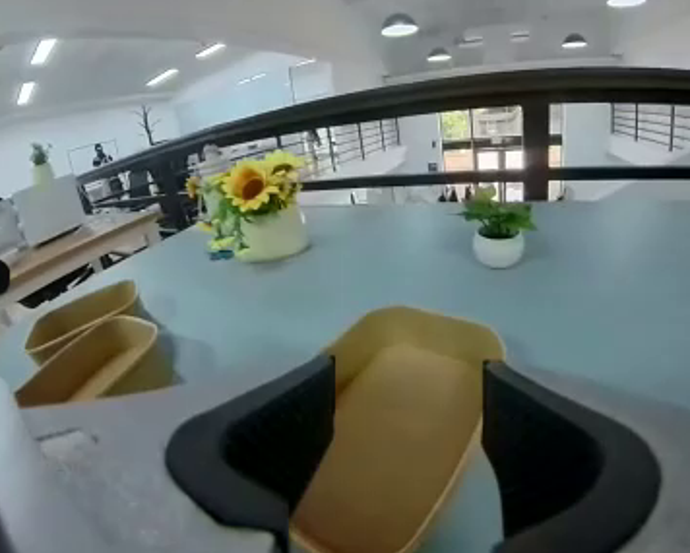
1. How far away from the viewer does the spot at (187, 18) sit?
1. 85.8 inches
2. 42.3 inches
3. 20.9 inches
1.
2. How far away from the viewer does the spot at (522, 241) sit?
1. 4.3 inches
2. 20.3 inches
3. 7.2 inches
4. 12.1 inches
4.
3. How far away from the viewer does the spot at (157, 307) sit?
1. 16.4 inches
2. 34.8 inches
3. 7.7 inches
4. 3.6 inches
1.
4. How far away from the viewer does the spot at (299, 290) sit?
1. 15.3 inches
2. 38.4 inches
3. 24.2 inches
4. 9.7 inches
1.
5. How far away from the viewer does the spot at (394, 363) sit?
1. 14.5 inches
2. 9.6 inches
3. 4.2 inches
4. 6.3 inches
2.
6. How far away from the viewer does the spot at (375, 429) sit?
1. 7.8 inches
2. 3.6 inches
1.
